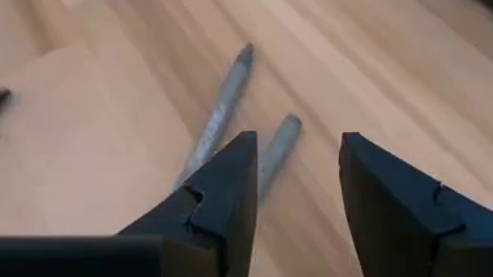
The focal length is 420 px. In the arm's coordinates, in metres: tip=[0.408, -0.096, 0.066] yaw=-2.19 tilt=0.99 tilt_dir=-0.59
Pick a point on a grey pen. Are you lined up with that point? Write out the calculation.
Grey pen: at (236, 79)
Where the gripper would land, going straight down: (298, 230)
Gap right in the image ≈ -0.027 m
Gap up in the image ≈ 0.068 m
Image right, in the arm's axes = (cos(yaw), sin(yaw)) = (cos(-2.19), sin(-2.19)) = (-0.580, -0.814)
Image up, in the arm's axes = (-sin(yaw), cos(yaw)) = (0.814, -0.580)
Move = gap right × image right + gap up × image up = -0.027 × (-0.580, -0.814) + 0.068 × (0.814, -0.580) = (0.071, -0.017) m
New position = tip + move = (0.408, -0.096) + (0.071, -0.017) = (0.479, -0.113) m
Length of the move = √(0.071² + (-0.017)²) = 0.073 m
Lined up (within 0.02 m)? 0.073 ≥ 0.02, so no
